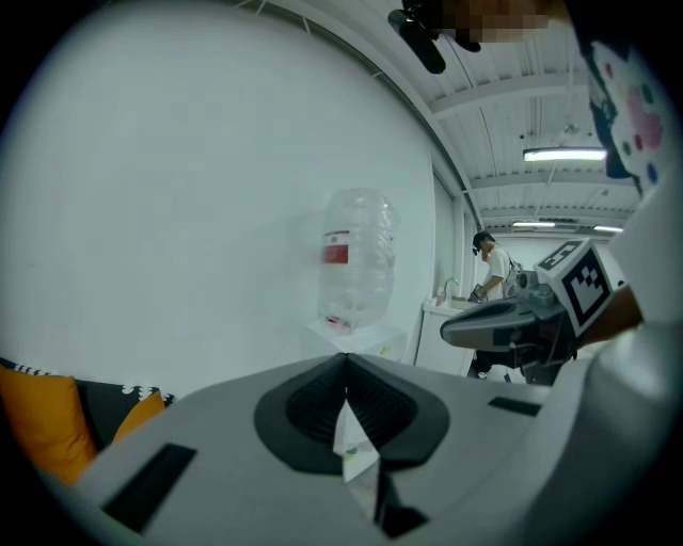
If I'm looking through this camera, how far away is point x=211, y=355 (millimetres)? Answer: 404
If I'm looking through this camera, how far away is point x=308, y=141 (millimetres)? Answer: 567
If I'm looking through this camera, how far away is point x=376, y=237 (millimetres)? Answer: 484
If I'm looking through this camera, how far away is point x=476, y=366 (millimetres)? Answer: 1275
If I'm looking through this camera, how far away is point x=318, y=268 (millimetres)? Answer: 643
